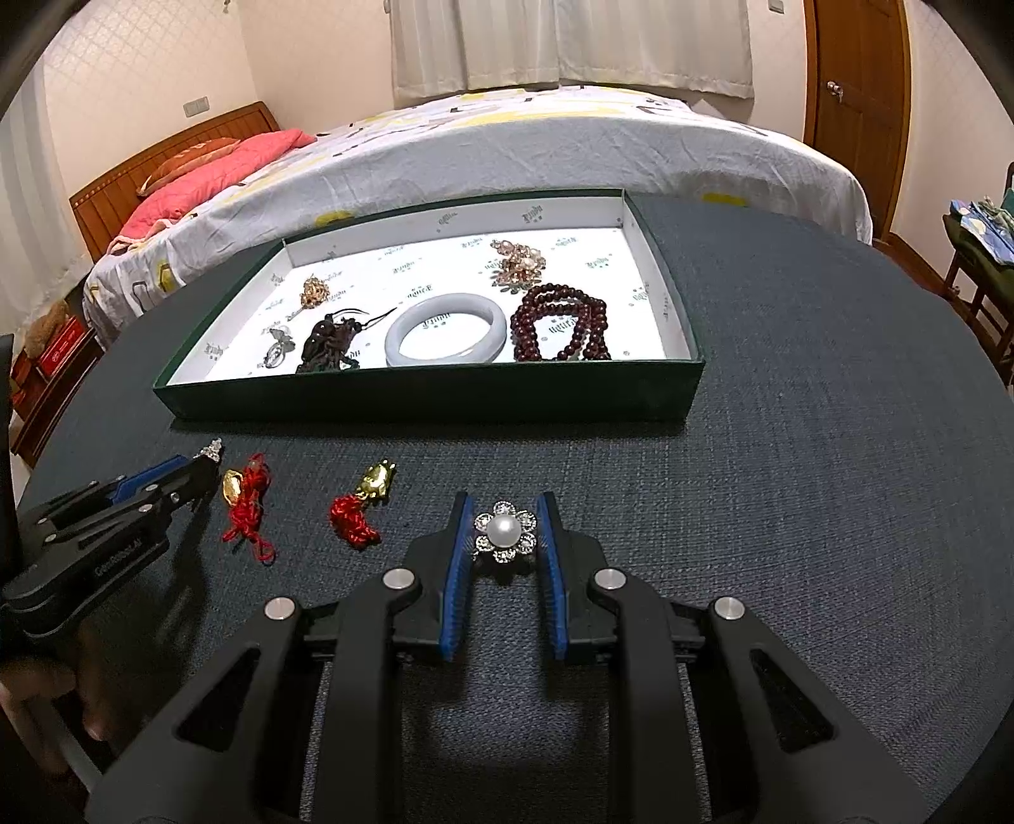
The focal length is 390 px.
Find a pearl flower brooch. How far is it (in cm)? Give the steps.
Location: (505, 530)
Opposite edges: (504, 563), (506, 501)
Size in pixels = √((506 − 504)² + (563 − 501)²) = 62 px
Real size ≈ 2.0 cm
Distance = focal length × real size ÷ size in pixels = 390 × 2.0 ÷ 62 = 12.6 cm
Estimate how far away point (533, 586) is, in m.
0.123
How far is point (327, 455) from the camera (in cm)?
17.3
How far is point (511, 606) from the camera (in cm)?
11.9
